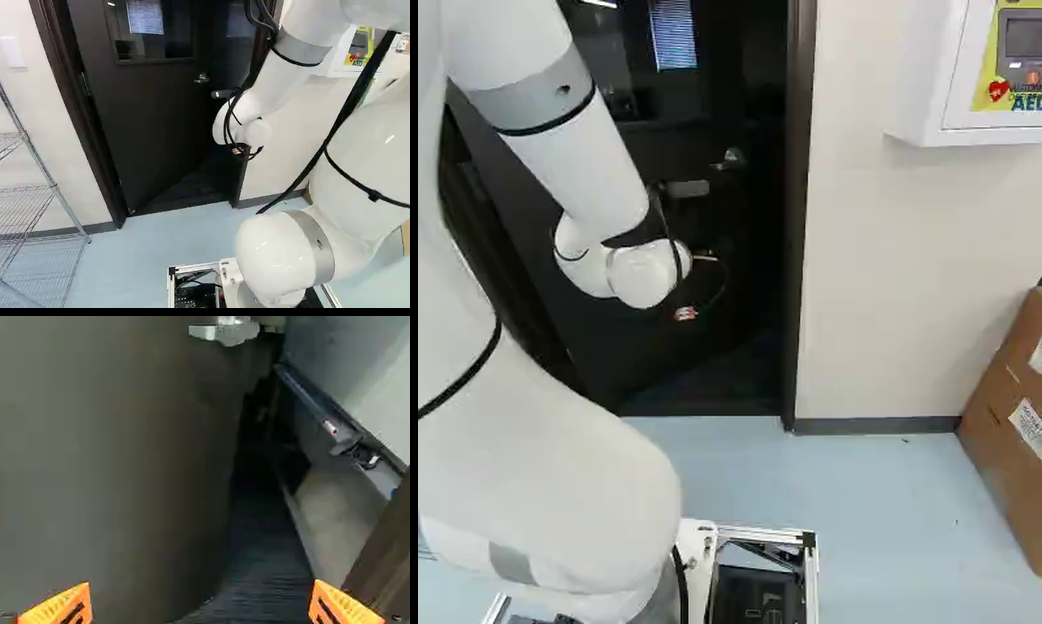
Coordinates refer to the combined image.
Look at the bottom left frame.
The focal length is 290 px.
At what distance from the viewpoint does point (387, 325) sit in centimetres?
99.1

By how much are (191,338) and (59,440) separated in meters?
0.33

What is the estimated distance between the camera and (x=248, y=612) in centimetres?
116.4

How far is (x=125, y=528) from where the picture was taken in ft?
2.46

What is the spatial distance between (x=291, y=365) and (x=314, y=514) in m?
0.97

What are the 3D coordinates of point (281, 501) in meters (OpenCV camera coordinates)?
(0.485, 0.213, 1.912)

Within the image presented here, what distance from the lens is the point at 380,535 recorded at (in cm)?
36.6

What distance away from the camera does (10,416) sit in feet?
1.64

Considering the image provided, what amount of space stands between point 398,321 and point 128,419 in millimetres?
828

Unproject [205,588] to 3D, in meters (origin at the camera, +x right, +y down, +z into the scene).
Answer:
(0.001, 0.484, 1.140)

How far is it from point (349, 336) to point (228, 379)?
753 millimetres

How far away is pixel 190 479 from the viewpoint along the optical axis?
82.0 centimetres

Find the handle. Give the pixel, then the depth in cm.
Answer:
(229, 325), 64.0 cm

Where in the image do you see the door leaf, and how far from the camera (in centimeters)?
(10,425), 50.3 centimeters

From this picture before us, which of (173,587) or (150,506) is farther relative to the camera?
(173,587)

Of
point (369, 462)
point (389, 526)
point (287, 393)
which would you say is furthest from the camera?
point (287, 393)

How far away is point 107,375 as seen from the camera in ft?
1.87

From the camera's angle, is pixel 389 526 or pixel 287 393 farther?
pixel 287 393

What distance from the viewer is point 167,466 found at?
2.459 ft
